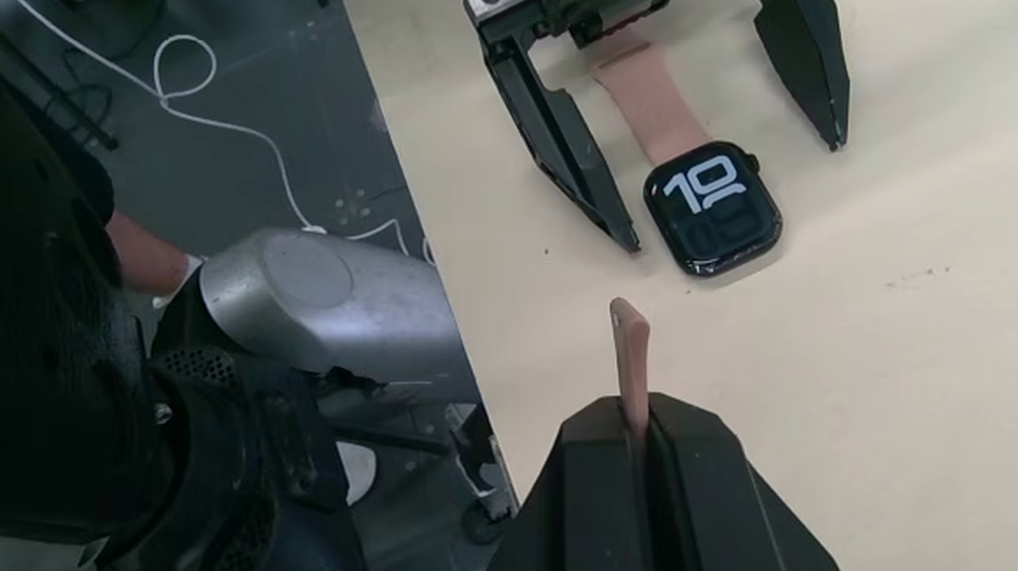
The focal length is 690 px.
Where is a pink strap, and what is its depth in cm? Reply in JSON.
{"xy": [628, 67], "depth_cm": 25.8}
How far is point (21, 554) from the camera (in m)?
0.166
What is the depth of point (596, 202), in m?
0.222
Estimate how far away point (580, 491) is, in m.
0.070
